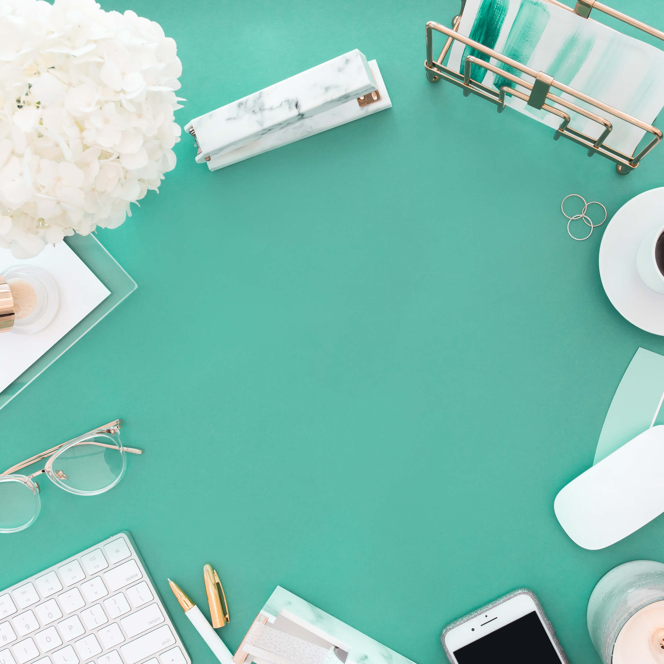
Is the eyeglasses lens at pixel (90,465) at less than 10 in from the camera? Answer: No
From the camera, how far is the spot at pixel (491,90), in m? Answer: It's about 0.437 m away.
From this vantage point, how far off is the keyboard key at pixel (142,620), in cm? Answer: The camera is 50.2 cm from the keyboard key at pixel (142,620).
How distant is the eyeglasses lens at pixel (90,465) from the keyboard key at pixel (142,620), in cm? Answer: Looks like 12.1 cm.
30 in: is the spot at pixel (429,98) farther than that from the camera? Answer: No
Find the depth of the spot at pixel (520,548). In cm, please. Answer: Estimated at 48.8 cm.
